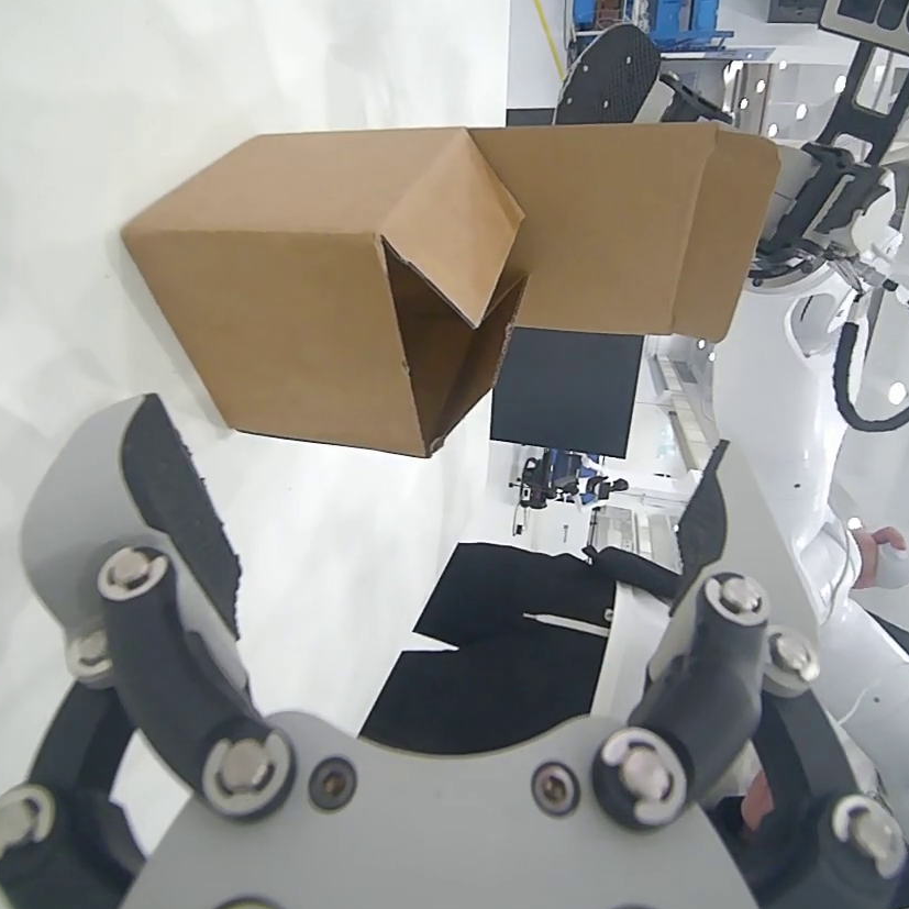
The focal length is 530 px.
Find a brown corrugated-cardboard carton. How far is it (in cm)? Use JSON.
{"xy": [344, 289], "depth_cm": 13.6}
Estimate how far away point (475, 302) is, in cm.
14.6
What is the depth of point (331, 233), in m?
0.126
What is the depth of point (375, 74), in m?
0.282
